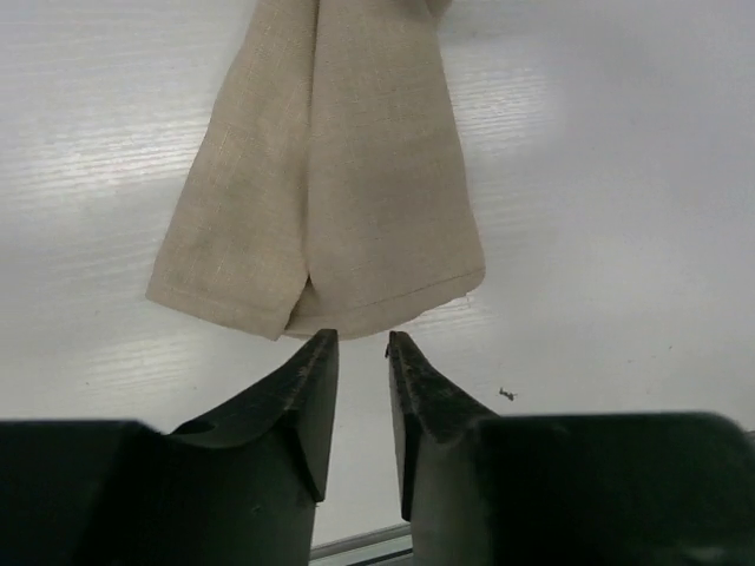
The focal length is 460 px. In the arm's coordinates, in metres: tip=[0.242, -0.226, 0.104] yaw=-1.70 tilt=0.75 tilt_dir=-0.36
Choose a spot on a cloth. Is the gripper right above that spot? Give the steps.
Cloth: at (323, 215)
Spot straight below the gripper: (362, 339)
Offset right in the image ≈ -0.004 m
Offset up in the image ≈ 0.039 m
Image right, in the arm's axes = (cos(yaw), sin(yaw)) = (cos(-1.70), sin(-1.70)) = (-0.129, -0.992)
Image up, in the arm's axes = (-sin(yaw), cos(yaw)) = (0.992, -0.129)
Move = offset right * image right + offset up * image up = -0.004 * (-0.129, -0.992) + 0.039 * (0.992, -0.129) = (0.039, -0.001) m
Goal = tip + move = (0.242, -0.226) + (0.039, -0.001) = (0.281, -0.227) m
Length of the move = sqrt(0.039^2 + (-0.001)^2) = 0.039 m
Lined up (within 0.02 m)? 0.039 >= 0.02, so no
